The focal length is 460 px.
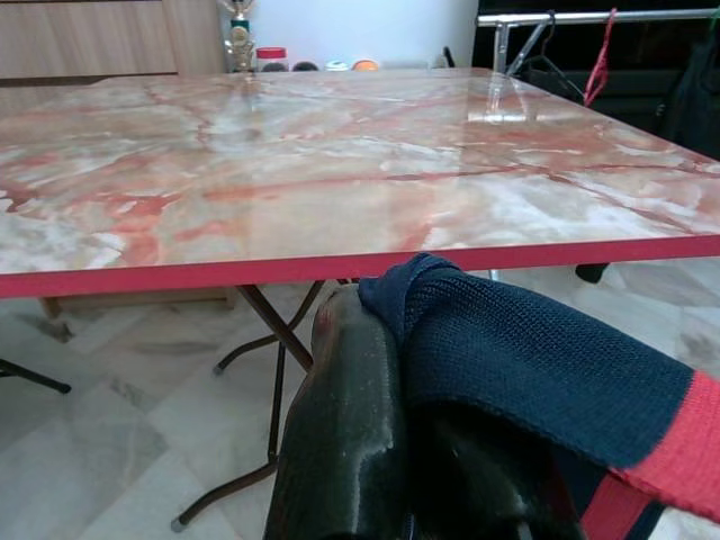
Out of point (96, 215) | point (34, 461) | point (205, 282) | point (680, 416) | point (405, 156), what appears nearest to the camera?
point (680, 416)

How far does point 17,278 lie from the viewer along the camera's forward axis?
28.8 centimetres

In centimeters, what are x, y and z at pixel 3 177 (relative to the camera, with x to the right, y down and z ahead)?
(-35.5, -8.9, 44.7)

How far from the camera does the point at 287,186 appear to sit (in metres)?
0.412

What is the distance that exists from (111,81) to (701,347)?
1630 millimetres

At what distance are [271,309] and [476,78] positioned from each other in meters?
0.628

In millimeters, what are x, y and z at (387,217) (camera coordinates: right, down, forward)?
(16, -39, 351)

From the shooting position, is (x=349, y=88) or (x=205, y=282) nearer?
(x=205, y=282)

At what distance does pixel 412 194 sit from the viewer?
39.0 cm

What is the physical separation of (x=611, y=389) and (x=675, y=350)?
149.6cm

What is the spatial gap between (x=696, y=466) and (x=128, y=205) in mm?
407

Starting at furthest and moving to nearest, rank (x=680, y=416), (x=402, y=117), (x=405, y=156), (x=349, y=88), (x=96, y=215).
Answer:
(x=349, y=88)
(x=402, y=117)
(x=405, y=156)
(x=96, y=215)
(x=680, y=416)

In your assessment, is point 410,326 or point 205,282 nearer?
point 410,326

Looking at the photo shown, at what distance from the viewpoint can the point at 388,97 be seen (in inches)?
29.87

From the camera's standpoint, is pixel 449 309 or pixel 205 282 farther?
pixel 205 282

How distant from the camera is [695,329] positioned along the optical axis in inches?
53.84

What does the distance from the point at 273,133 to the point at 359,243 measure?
31.9 cm

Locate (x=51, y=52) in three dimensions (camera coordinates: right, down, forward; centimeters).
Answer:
(-70.3, -48.1, 102.0)

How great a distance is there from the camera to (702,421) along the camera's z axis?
61mm

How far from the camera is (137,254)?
1.007ft

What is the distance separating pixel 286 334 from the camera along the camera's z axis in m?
0.652

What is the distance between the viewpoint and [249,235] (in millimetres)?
330
